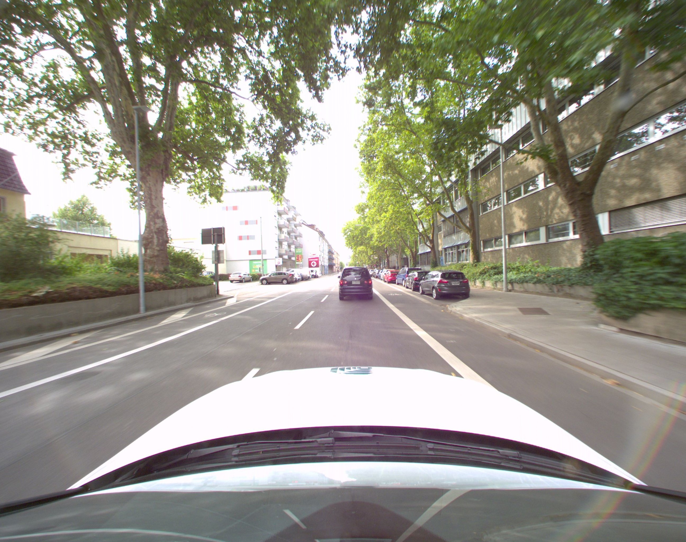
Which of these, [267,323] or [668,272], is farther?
[267,323]

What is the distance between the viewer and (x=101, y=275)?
39.8ft

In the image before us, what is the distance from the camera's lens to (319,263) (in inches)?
2918

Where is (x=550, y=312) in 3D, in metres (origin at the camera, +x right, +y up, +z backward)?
(5.85, -1.24, -7.40)

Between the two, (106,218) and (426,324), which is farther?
(106,218)

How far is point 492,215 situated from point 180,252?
26.6m

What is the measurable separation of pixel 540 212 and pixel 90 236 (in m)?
37.9

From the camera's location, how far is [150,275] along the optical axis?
12.5m

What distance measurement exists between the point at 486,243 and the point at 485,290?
14306 millimetres

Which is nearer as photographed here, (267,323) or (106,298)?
(267,323)

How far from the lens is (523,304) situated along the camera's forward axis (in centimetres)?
905

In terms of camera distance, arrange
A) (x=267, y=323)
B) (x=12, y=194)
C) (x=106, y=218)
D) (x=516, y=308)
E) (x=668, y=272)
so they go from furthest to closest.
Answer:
(x=106, y=218) → (x=12, y=194) → (x=516, y=308) → (x=267, y=323) → (x=668, y=272)

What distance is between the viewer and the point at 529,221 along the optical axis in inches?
771

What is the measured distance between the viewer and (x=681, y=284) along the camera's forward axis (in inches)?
161

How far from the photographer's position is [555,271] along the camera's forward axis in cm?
1214

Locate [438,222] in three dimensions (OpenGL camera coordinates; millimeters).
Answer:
(13980, 7181, -39412)

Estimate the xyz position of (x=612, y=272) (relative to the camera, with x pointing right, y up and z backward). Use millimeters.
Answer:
(5455, -60, -5298)

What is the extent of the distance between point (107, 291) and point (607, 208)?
77.4 ft

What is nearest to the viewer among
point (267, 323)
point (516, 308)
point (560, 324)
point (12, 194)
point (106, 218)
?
point (560, 324)

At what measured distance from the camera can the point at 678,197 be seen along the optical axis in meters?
10.8

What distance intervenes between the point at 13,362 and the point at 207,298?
11.0 meters

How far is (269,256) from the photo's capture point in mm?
48086

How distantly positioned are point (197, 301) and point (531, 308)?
16.1m
